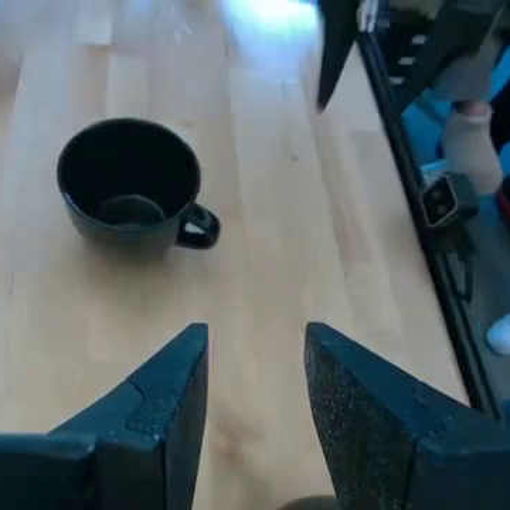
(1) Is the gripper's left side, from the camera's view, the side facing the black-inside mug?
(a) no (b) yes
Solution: (b)
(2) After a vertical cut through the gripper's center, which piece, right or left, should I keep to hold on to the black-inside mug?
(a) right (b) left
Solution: (b)
